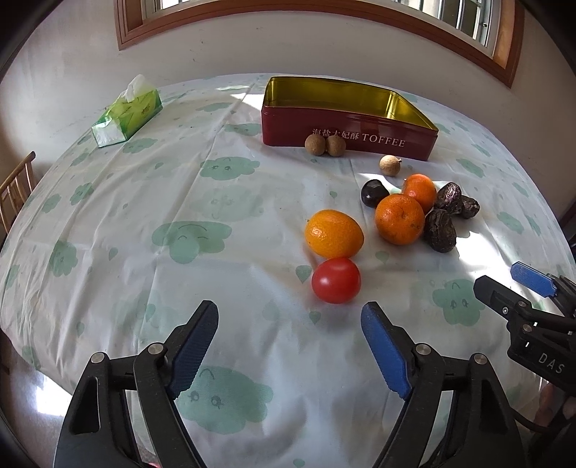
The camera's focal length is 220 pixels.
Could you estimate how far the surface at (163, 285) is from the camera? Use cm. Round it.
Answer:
14 centimetres
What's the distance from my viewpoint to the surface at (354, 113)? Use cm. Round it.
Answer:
21 centimetres
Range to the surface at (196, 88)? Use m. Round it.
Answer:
0.43 metres
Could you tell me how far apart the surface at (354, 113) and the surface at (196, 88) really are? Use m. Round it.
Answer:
0.47 metres
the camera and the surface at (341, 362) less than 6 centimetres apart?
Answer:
no
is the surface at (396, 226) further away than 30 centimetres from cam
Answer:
no
